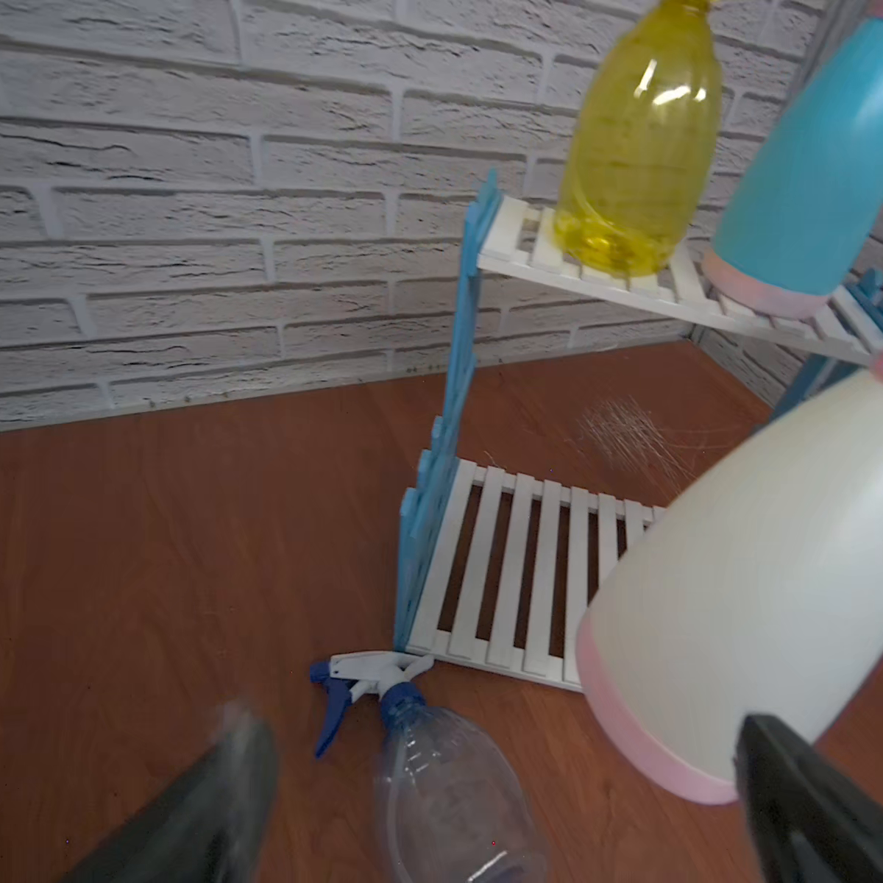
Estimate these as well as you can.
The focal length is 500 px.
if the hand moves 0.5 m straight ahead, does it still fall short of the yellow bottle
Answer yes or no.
No
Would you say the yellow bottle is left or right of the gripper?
right
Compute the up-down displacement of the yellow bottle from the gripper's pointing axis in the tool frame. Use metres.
up 0.120
